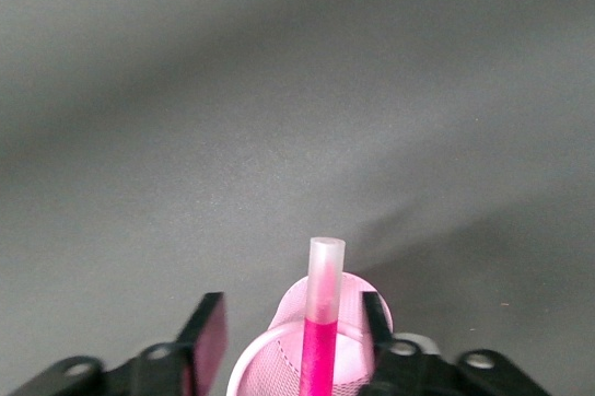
How far must the end effector travel sideways and vertically to aim directly at the pink marker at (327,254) (centimeters)? Tell me briefly.
1.4 cm right and 2.6 cm up, roughly.
What's the distance to the pink marker from the camera position (centimeters)? Tell me briefly.
About 18.0 cm from the camera.
